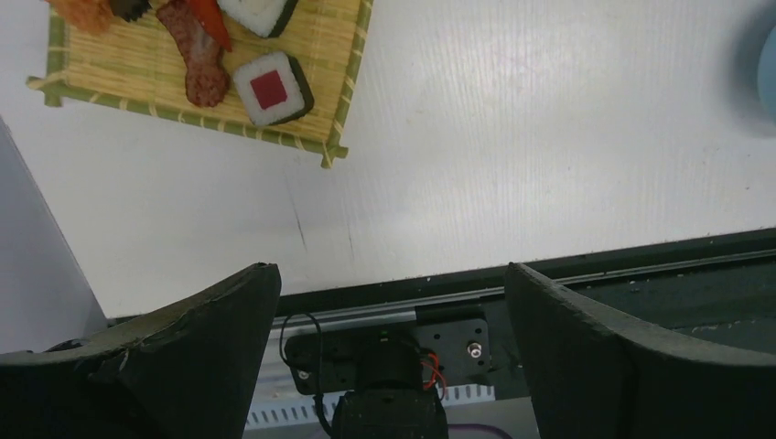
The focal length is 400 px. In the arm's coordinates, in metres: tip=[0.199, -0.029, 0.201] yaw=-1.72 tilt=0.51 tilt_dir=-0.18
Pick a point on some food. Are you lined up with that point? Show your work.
Food: pixel (270, 82)
Where the gripper would land: (388, 163)
Error right in the image ≈ -0.078 m
Error up in the image ≈ 0.063 m
Image right, in the arm's axes = (cos(yaw), sin(yaw)) = (cos(-1.72), sin(-1.72)) = (-0.149, -0.989)
Image up, in the arm's axes = (-sin(yaw), cos(yaw)) = (0.989, -0.149)
Move = error right · image right + error up · image up = -0.078 · (-0.149, -0.989) + 0.063 · (0.989, -0.149) = (0.074, 0.068) m
Goal = tip + move = (0.199, -0.029) + (0.074, 0.068) = (0.273, 0.039) m
Length of the move = √(0.074² + 0.068²) = 0.100 m
Lined up (within 0.02 m)? 0.100 ≥ 0.02, so no
